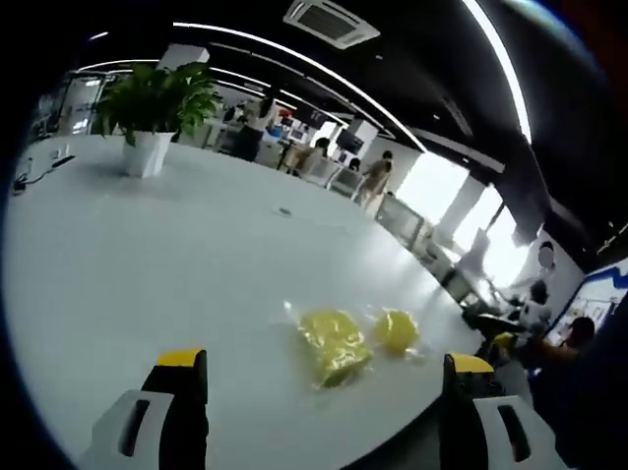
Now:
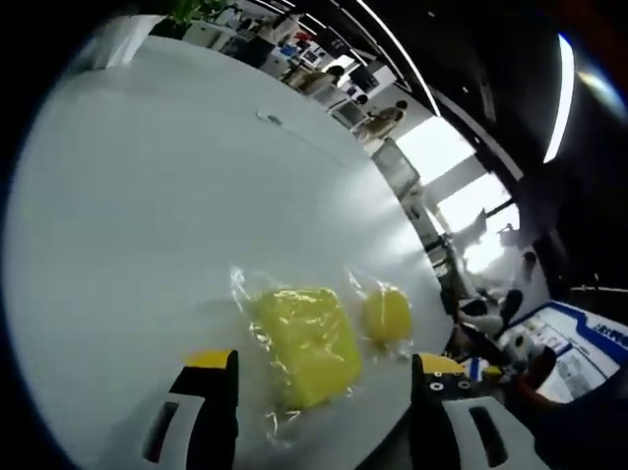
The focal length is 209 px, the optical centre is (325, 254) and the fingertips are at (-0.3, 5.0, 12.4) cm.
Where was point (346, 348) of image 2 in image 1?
[359, 351]
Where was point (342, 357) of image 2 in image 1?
[356, 356]
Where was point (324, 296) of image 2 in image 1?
[338, 314]
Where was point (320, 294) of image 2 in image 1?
[336, 313]
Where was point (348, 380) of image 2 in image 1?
[363, 372]
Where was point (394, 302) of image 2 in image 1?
[398, 319]
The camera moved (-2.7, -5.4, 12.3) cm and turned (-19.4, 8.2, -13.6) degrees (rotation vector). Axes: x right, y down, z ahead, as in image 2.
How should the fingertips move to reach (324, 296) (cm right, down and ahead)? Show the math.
Same point in image 1: (338, 314)
Lens distortion: small
With the camera's turn undone = (338, 314) rotated by (19.4, -8.2, 13.6) degrees = (302, 240)
Shift in y = 240 - 296 = -56 px
Pixels from centre = 240 - 254 = -14 px
Depth = (focal length * move down - pixels from centre * move ahead) / shift = (209 * (-5.4) - (-14) * 12.3) / (-56) = (-1128.6 - (-172.2)) / (-56) = -956.4 / (-56) = 17.1 cm
Right of the camera = (x - centre x) * depth / focal length = (324 - 325) * 17.1 / 209 = -0.1 cm
Down from the camera = (y - centre y) * depth / focal length = (296 - 254) * 17.1 / 209 = 3.4 cm
Offset = (right, down, depth) - fingertips = (-0.1, 3.4, 17.1) - (-0.3, 5.0, 12.4) = (0.2, -1.6, 4.7) cm
Between the fingers? no
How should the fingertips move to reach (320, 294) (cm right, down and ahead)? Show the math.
Same point in image 1: (336, 313)
Lens distortion: small
With the camera's turn undone = (336, 313) rotated by (19.4, -8.2, 13.6) degrees = (301, 239)
Shift in y = 239 - 294 = -55 px
Pixels from centre = 239 - 254 = -15 px
Depth = (focal length * move down - pixels from centre * move ahead) / shift = (209 * (-5.4) - (-15) * 12.3) / (-55) = (-1128.6 - (-184.5)) / (-55) = -944.1 / (-55) = 17.2 cm
Right of the camera = (x - centre x) * depth / focal length = (320 - 325) * 17.2 / 209 = -0.4 cm
Down from the camera = (y - centre y) * depth / focal length = (294 - 254) * 17.2 / 209 = 3.3 cm
Offset = (right, down, depth) - fingertips = (-0.4, 3.3, 17.2) - (-0.3, 5.0, 12.4) = (-0.1, -1.7, 4.8) cm
Between the fingers? no
